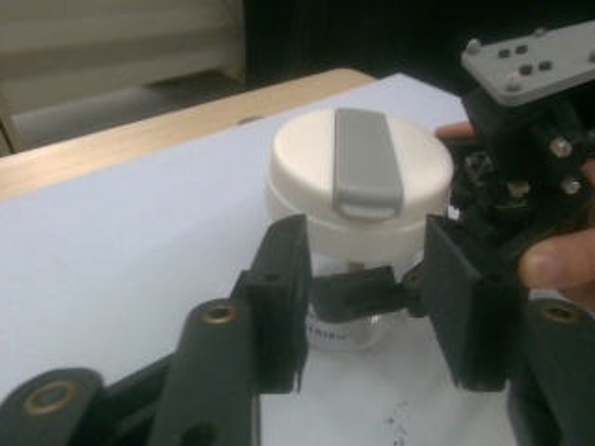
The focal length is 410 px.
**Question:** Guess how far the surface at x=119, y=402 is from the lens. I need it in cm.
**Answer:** 6.4 cm.

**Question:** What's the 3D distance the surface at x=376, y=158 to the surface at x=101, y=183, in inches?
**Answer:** 10.1 in.

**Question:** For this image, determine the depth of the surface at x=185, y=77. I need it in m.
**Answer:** 2.143 m.

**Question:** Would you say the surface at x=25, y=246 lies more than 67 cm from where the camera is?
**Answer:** No.

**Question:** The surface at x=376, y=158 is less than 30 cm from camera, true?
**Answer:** Yes.

